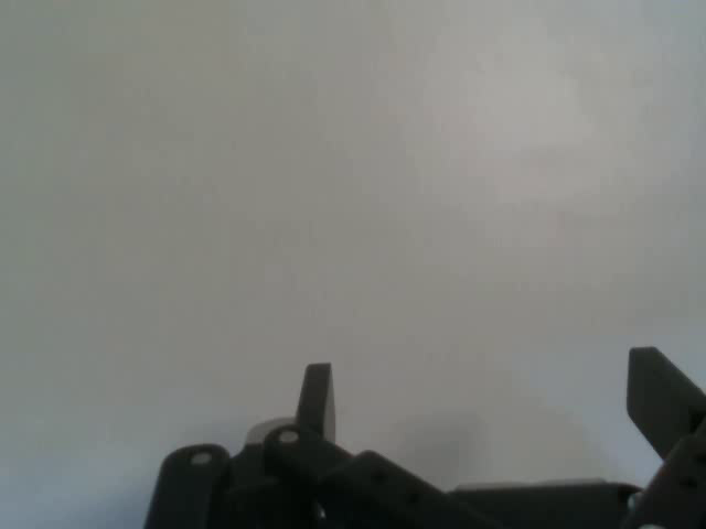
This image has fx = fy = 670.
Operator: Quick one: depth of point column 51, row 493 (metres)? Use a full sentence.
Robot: The z-distance from the camera to point column 51, row 493 is 0.261m.
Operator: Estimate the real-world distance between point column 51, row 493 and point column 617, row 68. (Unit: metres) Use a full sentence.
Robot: The segment joining point column 51, row 493 and point column 617, row 68 has a length of 0.298m.
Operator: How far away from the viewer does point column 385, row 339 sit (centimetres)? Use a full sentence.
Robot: Looking through the camera, point column 385, row 339 is about 28.2cm away.
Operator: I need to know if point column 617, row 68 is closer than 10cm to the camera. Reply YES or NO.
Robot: NO
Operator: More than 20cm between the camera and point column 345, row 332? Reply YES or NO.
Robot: YES
